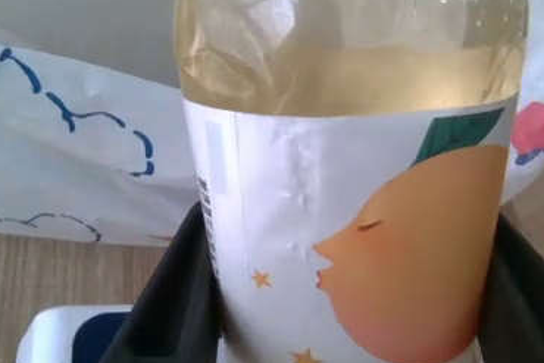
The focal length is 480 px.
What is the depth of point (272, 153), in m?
0.07
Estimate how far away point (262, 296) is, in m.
0.09
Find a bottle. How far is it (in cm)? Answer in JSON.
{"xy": [349, 66], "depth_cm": 6.9}
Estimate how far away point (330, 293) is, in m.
0.08
